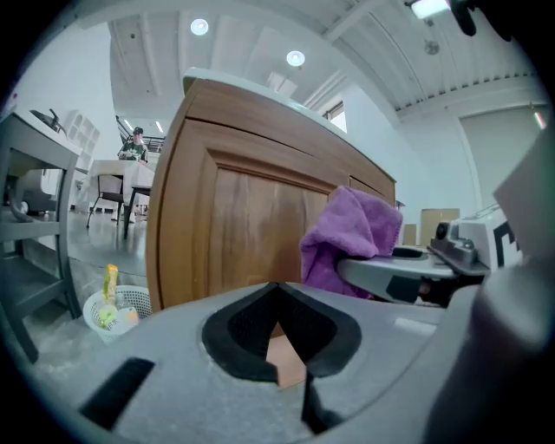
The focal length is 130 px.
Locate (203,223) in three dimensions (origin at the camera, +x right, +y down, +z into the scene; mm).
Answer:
(-80, 4, 129)

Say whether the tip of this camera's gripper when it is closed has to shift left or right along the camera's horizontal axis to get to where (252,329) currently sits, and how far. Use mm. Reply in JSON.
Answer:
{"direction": "left", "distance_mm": 24}

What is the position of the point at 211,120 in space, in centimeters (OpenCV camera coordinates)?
(-8.0, -11.9, 12.4)

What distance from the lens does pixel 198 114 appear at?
116mm

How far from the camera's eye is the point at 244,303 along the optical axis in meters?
0.07

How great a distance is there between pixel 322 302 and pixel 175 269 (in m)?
0.14

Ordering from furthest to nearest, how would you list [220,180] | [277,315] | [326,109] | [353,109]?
1. [326,109]
2. [353,109]
3. [220,180]
4. [277,315]

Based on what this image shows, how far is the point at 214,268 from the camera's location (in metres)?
0.14

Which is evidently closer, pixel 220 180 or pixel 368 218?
pixel 368 218

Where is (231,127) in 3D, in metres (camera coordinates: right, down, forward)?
(-0.057, -0.112, 0.135)

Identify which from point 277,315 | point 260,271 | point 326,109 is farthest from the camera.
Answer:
point 326,109

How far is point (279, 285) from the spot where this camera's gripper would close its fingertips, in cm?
1.4

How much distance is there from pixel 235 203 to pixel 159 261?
0.345 ft

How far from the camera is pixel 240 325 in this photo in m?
0.06

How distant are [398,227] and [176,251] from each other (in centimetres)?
23.0

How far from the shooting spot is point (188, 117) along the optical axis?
0.11m

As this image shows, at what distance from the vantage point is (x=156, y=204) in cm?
10.4

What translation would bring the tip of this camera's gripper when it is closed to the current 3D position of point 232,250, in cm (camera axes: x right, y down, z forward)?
(-6.1, -1.7, 3.7)

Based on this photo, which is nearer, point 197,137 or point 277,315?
point 277,315

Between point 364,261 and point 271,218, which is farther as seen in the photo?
point 271,218

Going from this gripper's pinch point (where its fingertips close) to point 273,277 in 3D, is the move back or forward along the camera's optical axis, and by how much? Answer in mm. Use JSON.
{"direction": "forward", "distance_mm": 59}

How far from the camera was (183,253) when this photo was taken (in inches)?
4.61

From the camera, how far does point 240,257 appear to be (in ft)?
0.49

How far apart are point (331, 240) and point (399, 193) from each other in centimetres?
255.1

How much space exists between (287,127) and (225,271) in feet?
0.69

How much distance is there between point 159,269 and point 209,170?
0.395 ft

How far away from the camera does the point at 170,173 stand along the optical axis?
11.0 centimetres
